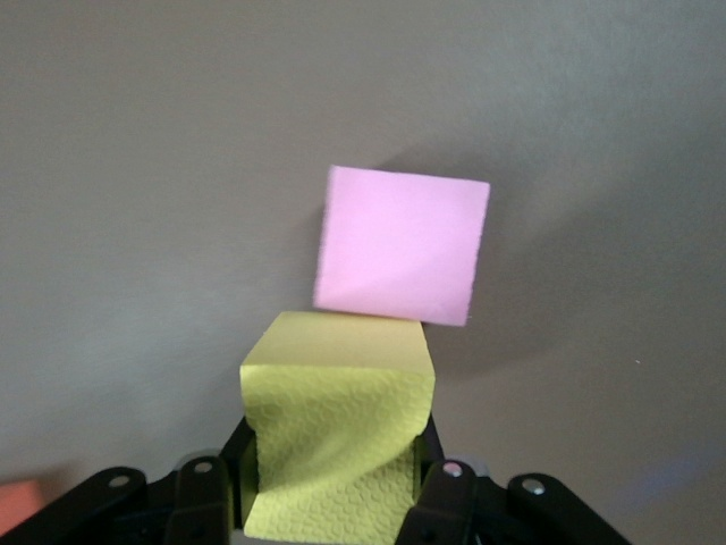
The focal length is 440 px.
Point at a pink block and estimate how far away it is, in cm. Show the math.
Pixel: (403, 243)
Opposite edges: (321, 235), (478, 255)
Span in the image = sqrt((478 - 321)^2 + (255 - 235)^2) = 158 px
True span ≈ 6.5 cm
Depth = focal length * true span / span in the image = 440 * 6.5 / 158 = 18.1 cm
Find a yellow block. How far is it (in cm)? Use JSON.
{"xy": [340, 387], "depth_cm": 12.9}
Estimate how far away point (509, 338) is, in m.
0.242
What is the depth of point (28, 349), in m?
0.264
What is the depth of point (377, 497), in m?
0.137
